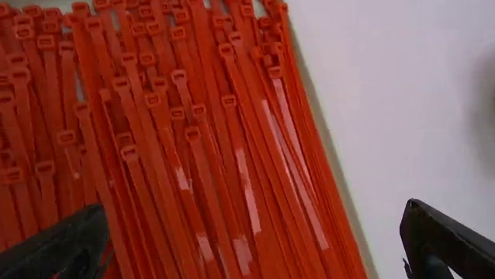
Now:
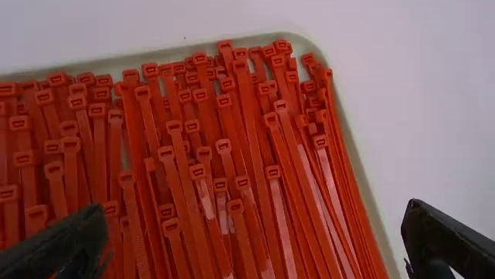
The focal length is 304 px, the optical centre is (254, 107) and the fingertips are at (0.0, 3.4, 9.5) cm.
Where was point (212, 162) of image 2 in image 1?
[168, 93]
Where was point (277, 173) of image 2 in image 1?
[233, 102]
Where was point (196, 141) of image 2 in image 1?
[152, 72]
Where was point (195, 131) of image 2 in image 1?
[150, 63]
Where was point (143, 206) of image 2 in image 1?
[100, 134]
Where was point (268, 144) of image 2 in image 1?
[224, 74]
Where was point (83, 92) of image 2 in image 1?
[30, 24]
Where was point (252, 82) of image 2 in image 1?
[207, 15]
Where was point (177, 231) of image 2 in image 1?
[135, 156]
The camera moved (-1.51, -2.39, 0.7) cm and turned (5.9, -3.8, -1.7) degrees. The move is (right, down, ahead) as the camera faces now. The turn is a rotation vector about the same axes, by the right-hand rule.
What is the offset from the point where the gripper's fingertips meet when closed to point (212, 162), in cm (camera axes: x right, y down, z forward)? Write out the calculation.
Match in image 1: (168, 93)
Lens distortion: small
Corrected for the turn = (168, 93) rotated by (-5.9, 3.8, 1.7) degrees = (189, 122)
Disparity in y = 122 − 162 = -40 px
Pixels from centre = 122 − 107 = 15 px
Depth = (focal length × move down − pixels from centre × move ahead) ÷ disparity = (304 × (-2.39) − 15 × 0.7) ÷ (-40) = (-726.56 − 10.5) ÷ (-40) = -737.06 ÷ (-40) = 18.4 cm
Right of the camera = (x − centre x) × depth ÷ focal length = (212 − 254) × 18.4 ÷ 304 = -2.5 cm
Down from the camera = (y − centre y) × depth ÷ focal length = (162 − 107) × 18.4 ÷ 304 = 3.3 cm
From the fingertips = (right, down, depth) − fingertips = (-2.5, 3.3, 18.4) − (0.0, 3.4, 9.5) = (-2.5, -0.1, 8.9) cm
Would closing now pinch that exact spot? no
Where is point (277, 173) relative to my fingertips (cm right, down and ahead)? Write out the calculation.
Match in image 1: (233, 102)
Lens distortion: small
Corrected for the turn = (233, 102) rotated by (-5.9, 3.8, 1.7) degrees = (253, 133)
Disparity in y = 133 − 173 = -40 px
Pixels from centre = 133 − 107 = 26 px
Depth = (focal length × move down − pixels from centre × move ahead) ÷ disparity = (304 × (-2.39) − 26 × 0.7) ÷ (-40) = (-726.56 − 18.2) ÷ (-40) = -744.76 ÷ (-40) = 18.6 cm
Right of the camera = (x − centre x) × depth ÷ focal length = (277 − 254) × 18.6 ÷ 304 = 1.4 cm
Down from the camera = (y − centre y) × depth ÷ focal length = (173 − 107) × 18.6 ÷ 304 = 4.0 cm
From the fingertips = (right, down, depth) − fingertips = (1.4, 4.0, 18.6) − (0.0, 3.4, 9.5) = (1.4, 0.6, 9.1) cm
Would closing now pinch that exact spot? no
